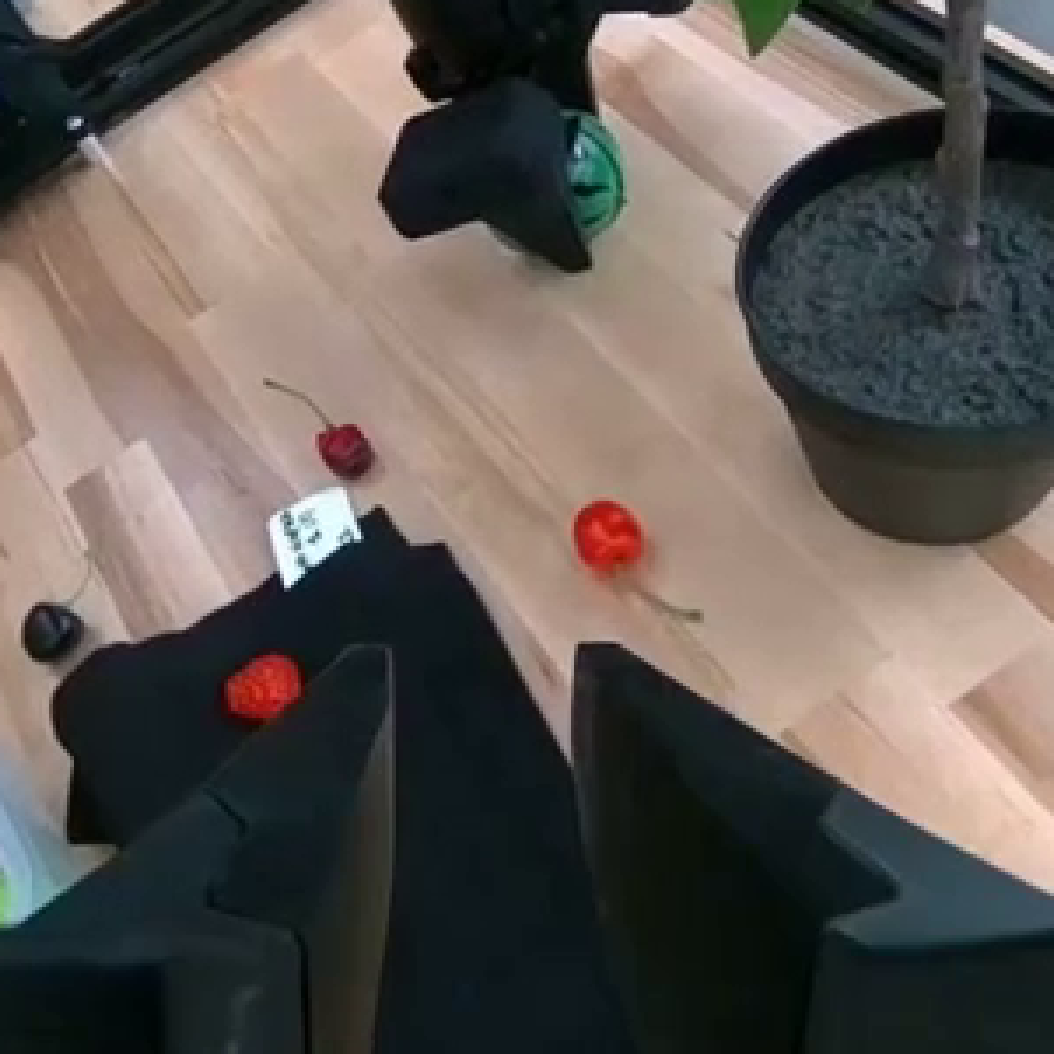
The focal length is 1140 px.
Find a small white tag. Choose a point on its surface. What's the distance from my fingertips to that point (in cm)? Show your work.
Where the fingertips would meet: pixel (502, 687), depth ≈ 10.9 cm
Small white tag: pixel (316, 527), depth ≈ 45.8 cm
Forward = object depth - fingertip depth = 45.8 - 10.9 = 34.9 cm
Right of the fingertips ≈ -4.1 cm
Down from the fingertips ≈ -0.5 cm
Distance = √(forward² + right² + down²) = √(34.9² + (-4.1)² + (-0.5)²) = 35.1 cm
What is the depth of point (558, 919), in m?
0.344
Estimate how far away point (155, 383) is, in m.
0.535
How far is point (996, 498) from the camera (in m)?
0.348
